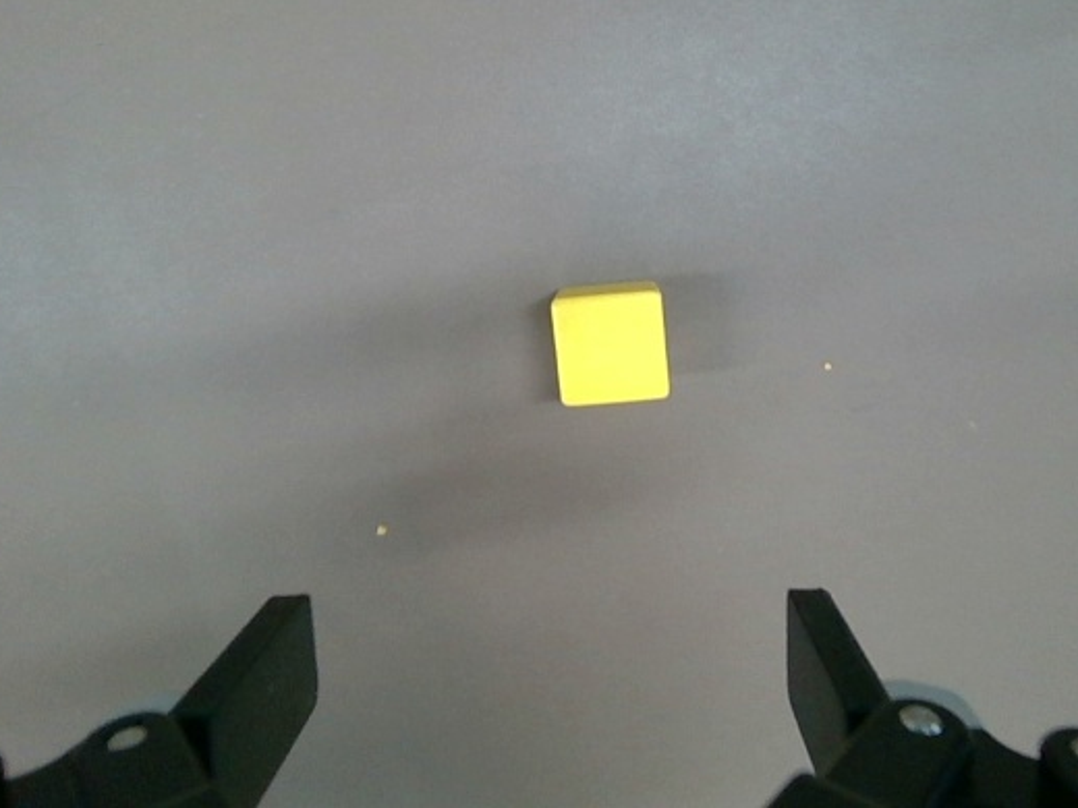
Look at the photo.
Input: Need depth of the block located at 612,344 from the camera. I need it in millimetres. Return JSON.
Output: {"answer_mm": 356}
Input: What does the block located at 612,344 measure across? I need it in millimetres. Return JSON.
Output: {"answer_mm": 50}
